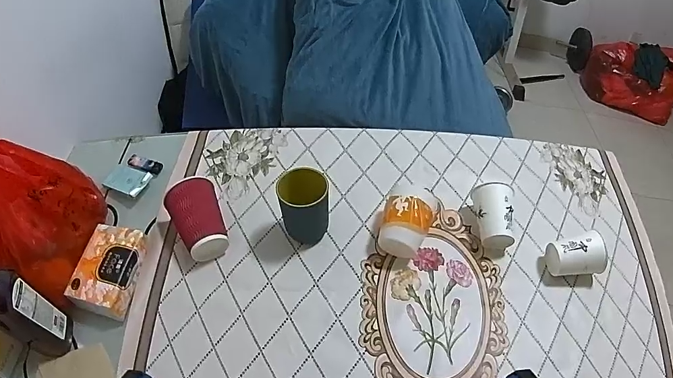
Sweeping sideways from the photo's centre, which direction gets you to the edge without ever passing the tissue box @ [108, 270], right or left? Format: JSON
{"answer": "right"}
Asked to hand over the right-hand one of the two as seen in the picture, which would you give, the red paper cup @ [195, 218] or the white cup @ [493, 215]? Format: JSON
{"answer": "the white cup"}
The red bag @ [15, 205] sits toward which compass direction, west or east, if this photo was taken with the camera level and looking north? Format: JSON
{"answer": "west"}
For a viewer looking at a mirror reflection of this photo, which item sits on the left-hand side, the bottle @ [11, 302] or the white cup @ [493, 215]? Format: JSON
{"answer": "the white cup"}
Suppose the red paper cup @ [195, 218] got nudged directly away from the orange-white cup @ [404, 223]. Would it move to the right or left in the image? Format: JSON
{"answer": "left"}
If a detector's box slid from the orange-white cup @ [404, 223] onto the bottle @ [11, 302] by mistake, did it slide left or right? Format: JSON
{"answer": "left"}
